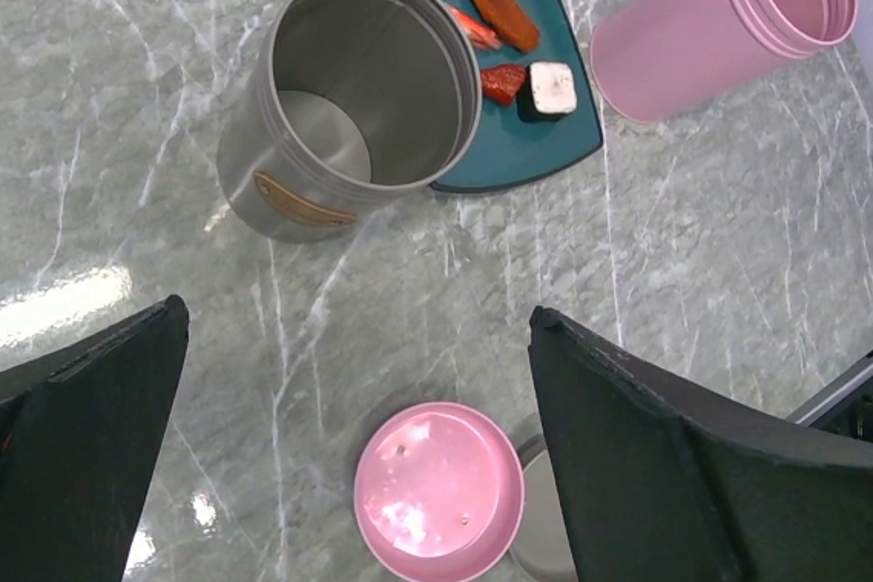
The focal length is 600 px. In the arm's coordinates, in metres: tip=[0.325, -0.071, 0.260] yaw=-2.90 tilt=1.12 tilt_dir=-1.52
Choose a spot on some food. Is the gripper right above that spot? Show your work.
Food: at (499, 11)
Going straight down, the gripper lands at: (224, 347)
Gap right in the image ≈ 0.188 m
Gap up in the image ≈ 0.264 m
Image right, in the arm's axes = (cos(yaw), sin(yaw)) = (cos(-2.90), sin(-2.90)) = (-0.971, -0.239)
Image up, in the arm's axes = (-sin(yaw), cos(yaw)) = (0.239, -0.971)
Move = gap right × image right + gap up × image up = 0.188 × (-0.971, -0.239) + 0.264 × (0.239, -0.971) = (-0.119, -0.301) m
Target = tip + move = (0.325, -0.071) + (-0.119, -0.301) = (0.206, -0.372) m
Distance to move = √((-0.119)² + (-0.301)²) = 0.324 m
Lined up (within 0.02 m)? 0.324 ≥ 0.02, so no
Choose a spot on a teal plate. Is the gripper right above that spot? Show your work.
Teal plate: at (513, 151)
Going straight down, the gripper lands at: (224, 347)
Gap right in the image ≈ 0.204 m
Gap up in the image ≈ 0.155 m
Image right, in the arm's axes = (cos(yaw), sin(yaw)) = (cos(-2.90), sin(-2.90)) = (-0.971, -0.239)
Image up, in the arm's axes = (-sin(yaw), cos(yaw)) = (0.239, -0.971)
Move = gap right × image right + gap up × image up = 0.204 × (-0.971, -0.239) + 0.155 × (0.239, -0.971) = (-0.161, -0.199) m
Target = tip + move = (0.325, -0.071) + (-0.161, -0.199) = (0.164, -0.270) m
Distance to move = √((-0.161)² + (-0.199)²) = 0.256 m
Lined up (within 0.02 m)? 0.256 ≥ 0.02, so no
